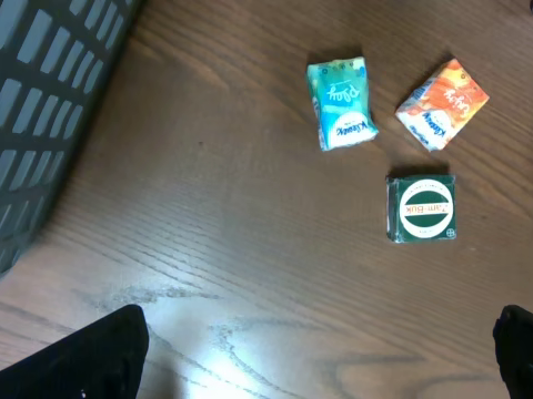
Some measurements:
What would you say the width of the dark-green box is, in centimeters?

6.5 cm

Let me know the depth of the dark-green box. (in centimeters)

34.0 cm

